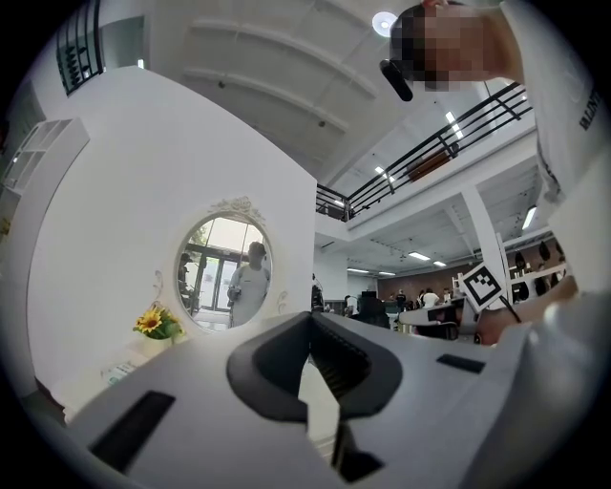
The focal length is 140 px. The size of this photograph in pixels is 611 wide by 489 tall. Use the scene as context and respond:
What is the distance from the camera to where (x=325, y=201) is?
3.36 m

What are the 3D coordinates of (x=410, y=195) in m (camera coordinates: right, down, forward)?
(1.658, -0.776, 1.974)

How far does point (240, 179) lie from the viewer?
76.2 centimetres

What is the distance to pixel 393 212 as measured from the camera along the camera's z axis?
230.6 cm

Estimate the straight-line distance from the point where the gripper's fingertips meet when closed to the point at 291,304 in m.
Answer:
0.69

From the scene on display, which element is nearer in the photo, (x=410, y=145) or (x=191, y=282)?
(x=191, y=282)

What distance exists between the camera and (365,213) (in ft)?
9.56

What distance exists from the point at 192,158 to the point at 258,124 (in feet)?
14.26

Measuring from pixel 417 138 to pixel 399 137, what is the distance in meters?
0.60

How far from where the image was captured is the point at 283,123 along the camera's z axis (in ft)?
11.64

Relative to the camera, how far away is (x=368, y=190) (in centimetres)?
351.0

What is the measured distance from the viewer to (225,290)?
0.61 meters

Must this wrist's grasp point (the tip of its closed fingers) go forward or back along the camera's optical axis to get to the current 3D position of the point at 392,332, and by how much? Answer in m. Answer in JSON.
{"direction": "back", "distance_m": 0.043}

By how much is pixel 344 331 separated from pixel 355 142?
497.7 cm

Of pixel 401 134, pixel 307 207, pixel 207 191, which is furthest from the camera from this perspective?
pixel 401 134

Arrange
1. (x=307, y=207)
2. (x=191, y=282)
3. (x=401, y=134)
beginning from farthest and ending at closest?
(x=401, y=134) → (x=307, y=207) → (x=191, y=282)

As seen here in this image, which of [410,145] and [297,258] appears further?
[410,145]

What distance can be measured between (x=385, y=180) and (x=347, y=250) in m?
2.40

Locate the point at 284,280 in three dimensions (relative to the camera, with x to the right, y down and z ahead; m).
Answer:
(-0.119, 0.198, 0.750)

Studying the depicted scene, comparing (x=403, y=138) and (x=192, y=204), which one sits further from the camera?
(x=403, y=138)

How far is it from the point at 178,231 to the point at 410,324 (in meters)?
0.85

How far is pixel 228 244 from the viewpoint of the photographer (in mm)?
668

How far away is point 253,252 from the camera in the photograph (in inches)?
28.23

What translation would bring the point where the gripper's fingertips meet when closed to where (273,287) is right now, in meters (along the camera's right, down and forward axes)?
(-0.170, 0.162, 0.558)

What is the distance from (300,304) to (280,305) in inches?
5.49

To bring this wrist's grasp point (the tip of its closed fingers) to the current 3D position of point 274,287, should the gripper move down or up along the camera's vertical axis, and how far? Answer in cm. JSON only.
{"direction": "down", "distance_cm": 16.3}

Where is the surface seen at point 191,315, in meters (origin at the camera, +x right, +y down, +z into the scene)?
(-0.513, 0.322, 0.497)
